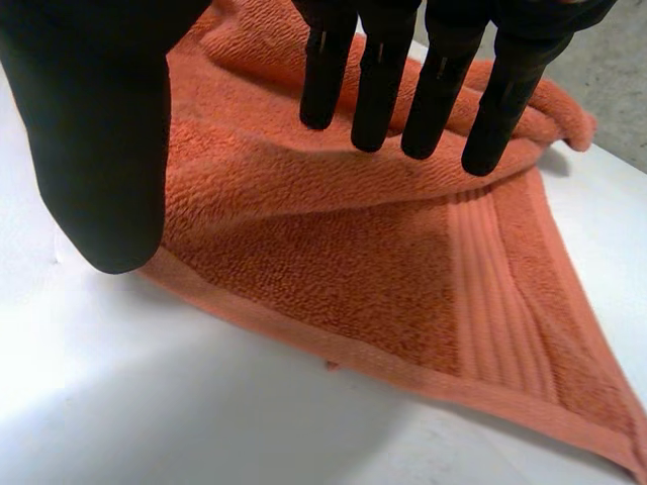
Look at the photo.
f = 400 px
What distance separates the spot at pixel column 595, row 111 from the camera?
Approximately 0.517 metres.
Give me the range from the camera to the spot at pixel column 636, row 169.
Approximately 0.499 metres.
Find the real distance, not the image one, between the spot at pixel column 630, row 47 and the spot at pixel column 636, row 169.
Approximately 0.147 metres.
